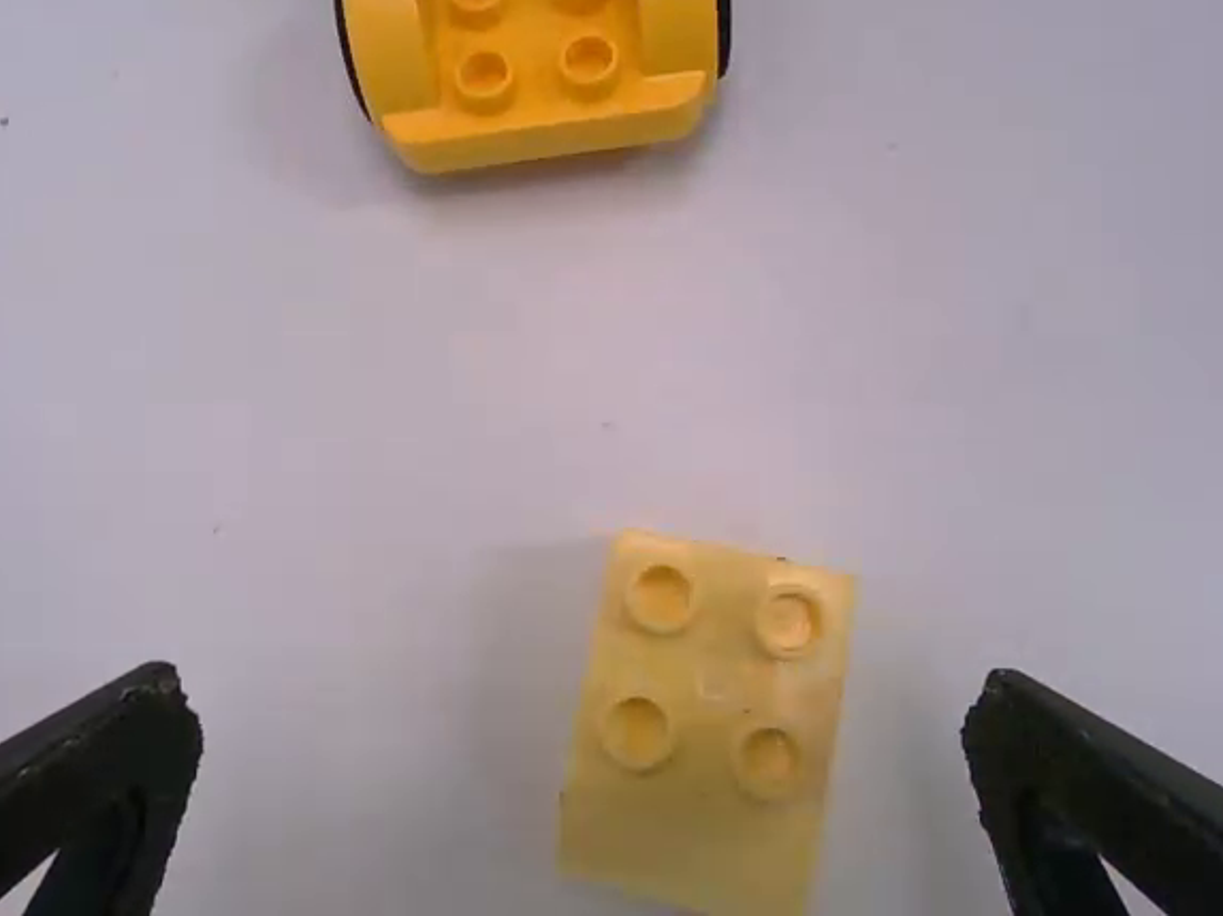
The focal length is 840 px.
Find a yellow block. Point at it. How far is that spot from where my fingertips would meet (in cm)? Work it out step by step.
Where the fingertips would meet: at (577, 714), depth: about 9.5 cm
Yellow block: at (709, 712), depth: about 10.4 cm
Forward = object depth - fingertip depth = 10.4 - 9.5 = 0.9 cm
Right of the fingertips: about 1.7 cm
Down from the fingertips: about 0.3 cm
Total distance = sqrt(forward^2 + right^2 + down^2) = sqrt(0.9^2 + 1.7^2 + 0.3^2) = 1.9 cm
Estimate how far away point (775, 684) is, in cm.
10.4
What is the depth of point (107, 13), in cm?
16.6
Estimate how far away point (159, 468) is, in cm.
14.0
